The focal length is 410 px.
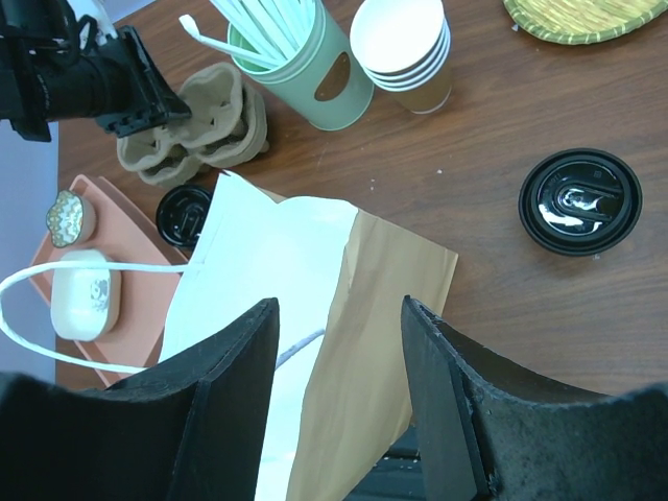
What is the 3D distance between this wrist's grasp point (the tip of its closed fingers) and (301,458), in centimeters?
12.7

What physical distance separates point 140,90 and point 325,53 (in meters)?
0.202

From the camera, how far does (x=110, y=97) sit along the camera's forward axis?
0.408 meters

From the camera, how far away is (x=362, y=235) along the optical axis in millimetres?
230

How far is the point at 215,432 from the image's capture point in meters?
0.078

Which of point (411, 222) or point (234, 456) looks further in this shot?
point (411, 222)

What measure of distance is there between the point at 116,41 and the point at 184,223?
234 millimetres

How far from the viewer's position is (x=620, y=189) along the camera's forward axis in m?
0.311

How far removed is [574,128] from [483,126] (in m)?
0.091

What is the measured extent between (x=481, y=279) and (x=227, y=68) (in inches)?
15.70

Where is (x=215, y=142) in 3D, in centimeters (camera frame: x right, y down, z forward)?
(-16.8, -15.1, 54.1)

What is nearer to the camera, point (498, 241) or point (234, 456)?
point (234, 456)

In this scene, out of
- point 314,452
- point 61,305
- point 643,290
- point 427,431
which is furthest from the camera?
point 61,305

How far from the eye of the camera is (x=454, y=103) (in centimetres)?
47.7

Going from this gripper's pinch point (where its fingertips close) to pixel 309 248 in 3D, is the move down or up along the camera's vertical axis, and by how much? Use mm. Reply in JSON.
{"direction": "up", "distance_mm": 22}

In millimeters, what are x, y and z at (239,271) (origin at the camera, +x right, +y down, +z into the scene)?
(-64, 9, 254)

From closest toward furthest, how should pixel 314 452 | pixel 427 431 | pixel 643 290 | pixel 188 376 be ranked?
pixel 188 376
pixel 427 431
pixel 314 452
pixel 643 290

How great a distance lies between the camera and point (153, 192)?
2.214 feet

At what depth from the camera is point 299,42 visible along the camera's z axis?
17.34 inches

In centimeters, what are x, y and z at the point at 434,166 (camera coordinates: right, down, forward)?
(10.8, -10.6, 48.1)

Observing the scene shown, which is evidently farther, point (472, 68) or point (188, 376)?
point (472, 68)

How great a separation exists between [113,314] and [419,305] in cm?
63.6

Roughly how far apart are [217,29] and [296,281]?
1.922ft

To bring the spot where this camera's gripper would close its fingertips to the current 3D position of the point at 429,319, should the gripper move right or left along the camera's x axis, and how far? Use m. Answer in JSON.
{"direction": "right", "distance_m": 0.027}

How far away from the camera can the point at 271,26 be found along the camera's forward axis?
429 mm

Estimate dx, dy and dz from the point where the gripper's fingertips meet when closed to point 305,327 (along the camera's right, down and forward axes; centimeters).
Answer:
(-1.9, 2.1, 7.8)

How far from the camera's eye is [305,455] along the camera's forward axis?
233 millimetres
